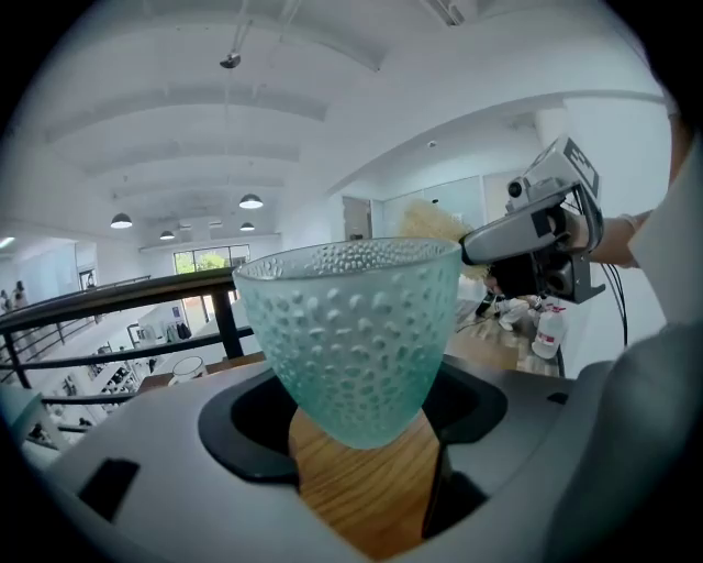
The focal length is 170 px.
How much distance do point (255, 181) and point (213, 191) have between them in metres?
1.152

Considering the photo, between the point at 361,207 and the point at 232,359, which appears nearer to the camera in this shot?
the point at 232,359

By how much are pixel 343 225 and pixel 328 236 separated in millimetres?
457

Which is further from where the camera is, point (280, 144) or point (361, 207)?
point (361, 207)

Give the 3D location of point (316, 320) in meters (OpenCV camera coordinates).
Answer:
(-0.011, 0.013, 0.050)

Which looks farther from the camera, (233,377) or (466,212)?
(466,212)

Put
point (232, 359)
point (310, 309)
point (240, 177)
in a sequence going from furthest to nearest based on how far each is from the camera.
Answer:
point (240, 177), point (232, 359), point (310, 309)

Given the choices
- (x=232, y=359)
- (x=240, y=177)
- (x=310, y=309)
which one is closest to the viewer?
(x=310, y=309)

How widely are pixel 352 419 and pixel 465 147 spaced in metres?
4.006

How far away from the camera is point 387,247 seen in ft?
0.410

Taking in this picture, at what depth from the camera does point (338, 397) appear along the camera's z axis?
2.47 inches

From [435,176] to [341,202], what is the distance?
209.6 centimetres

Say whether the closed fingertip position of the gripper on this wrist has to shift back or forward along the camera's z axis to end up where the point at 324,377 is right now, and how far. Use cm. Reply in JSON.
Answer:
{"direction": "back", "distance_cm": 5.1}

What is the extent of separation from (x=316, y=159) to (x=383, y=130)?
5.364 ft

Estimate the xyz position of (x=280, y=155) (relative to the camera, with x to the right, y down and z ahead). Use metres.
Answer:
(-1.571, -2.655, 2.942)

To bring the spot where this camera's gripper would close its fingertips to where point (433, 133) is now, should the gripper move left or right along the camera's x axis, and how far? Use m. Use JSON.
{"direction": "right", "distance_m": 0.803}

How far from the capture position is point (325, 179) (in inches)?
104.94

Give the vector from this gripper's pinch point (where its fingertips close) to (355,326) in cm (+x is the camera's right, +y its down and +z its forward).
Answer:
(-0.7, -3.9, -6.0)

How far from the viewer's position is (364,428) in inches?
2.85

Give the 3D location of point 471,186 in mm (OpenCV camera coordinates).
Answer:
(2280, -1763, 2545)

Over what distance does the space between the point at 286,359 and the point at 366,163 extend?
2.416 meters

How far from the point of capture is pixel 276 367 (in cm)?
6.8

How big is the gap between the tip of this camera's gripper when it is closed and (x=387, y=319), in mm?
72

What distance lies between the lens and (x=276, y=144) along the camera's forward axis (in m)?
2.603

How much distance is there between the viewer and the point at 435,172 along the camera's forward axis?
292.4 centimetres

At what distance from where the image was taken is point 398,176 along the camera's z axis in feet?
11.602

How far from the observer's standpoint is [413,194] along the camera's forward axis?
3473 mm
